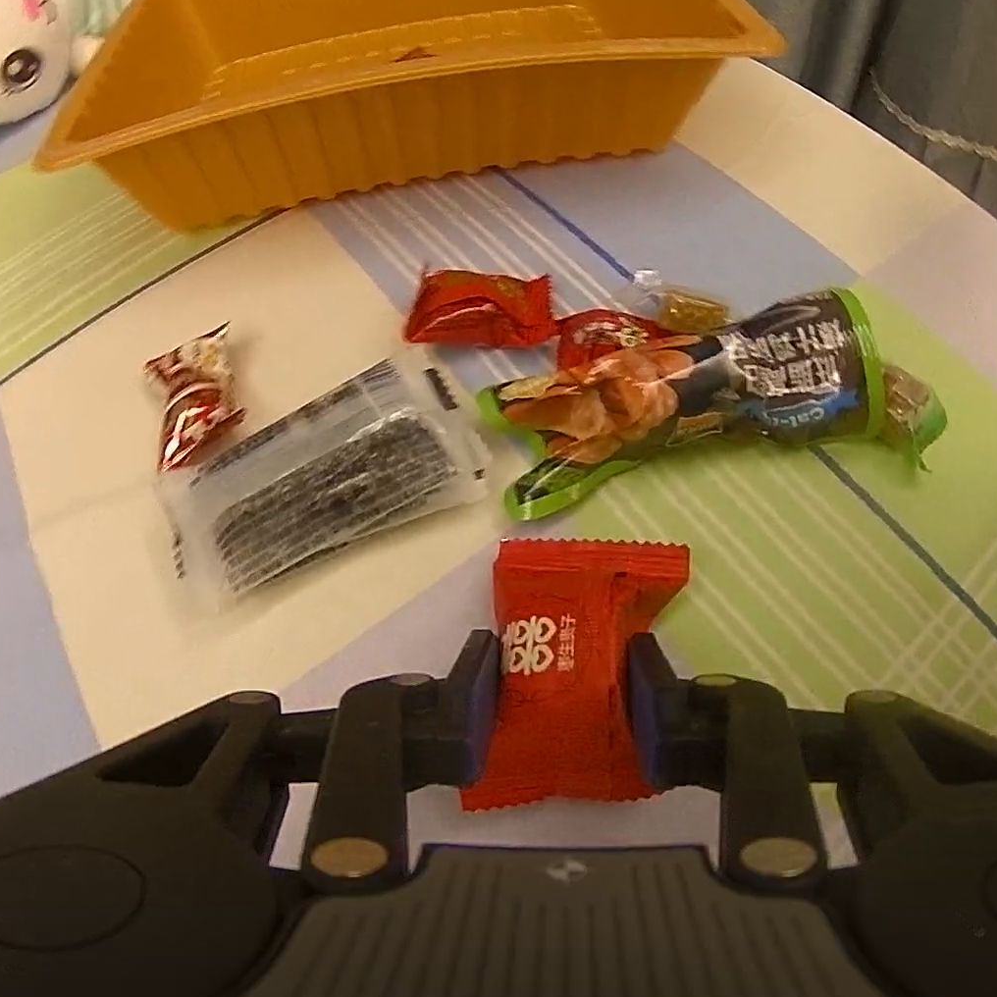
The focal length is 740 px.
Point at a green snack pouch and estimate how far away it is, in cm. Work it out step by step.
Location: (793, 373)
Edges: (528, 441), (878, 356)
Apparent span = √((878 - 528)² + (441 - 356)²) = 360 px
True span ≈ 10.4 cm
Depth = focal length · true span / apparent span = 740 · 10.4 / 360 = 21.4 cm
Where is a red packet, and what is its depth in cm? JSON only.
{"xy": [570, 600], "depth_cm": 15.3}
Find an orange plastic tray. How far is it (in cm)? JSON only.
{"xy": [379, 50], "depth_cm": 33.7}
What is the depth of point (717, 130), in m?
0.305
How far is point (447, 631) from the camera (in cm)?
18.4
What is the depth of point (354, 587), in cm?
18.9
